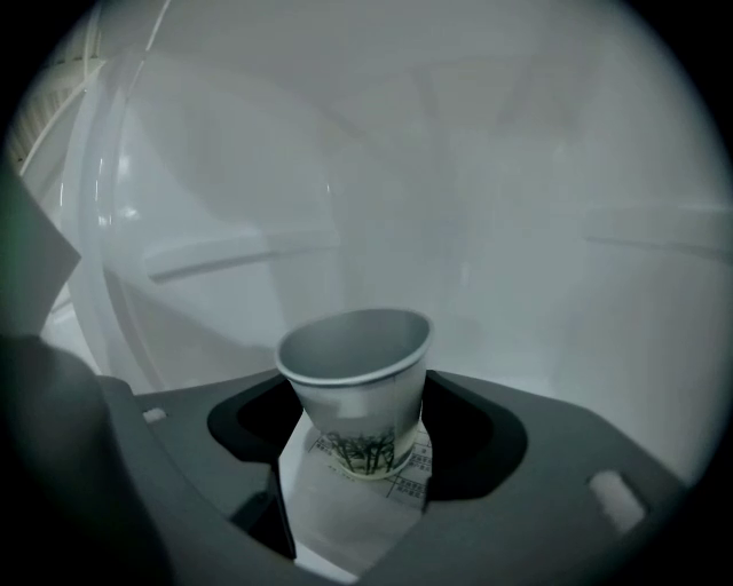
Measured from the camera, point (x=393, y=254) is 5.5 in away.
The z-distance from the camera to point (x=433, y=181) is 4.4 in.
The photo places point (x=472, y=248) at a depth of 4.5 in.
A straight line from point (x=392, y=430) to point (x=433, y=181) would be 6.2 in long.
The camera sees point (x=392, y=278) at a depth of 5.8 in.
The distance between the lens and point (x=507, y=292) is 4.3 in.
